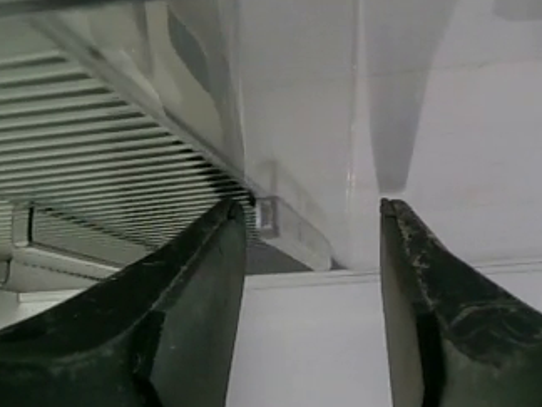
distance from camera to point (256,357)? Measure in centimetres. 61.0 cm.
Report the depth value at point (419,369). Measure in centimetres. 7.6 cm.
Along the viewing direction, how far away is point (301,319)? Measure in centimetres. 61.1 cm.
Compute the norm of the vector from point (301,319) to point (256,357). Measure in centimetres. 5.3 cm.
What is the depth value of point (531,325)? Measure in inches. 3.0 in.
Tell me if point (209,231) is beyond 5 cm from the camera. Yes.
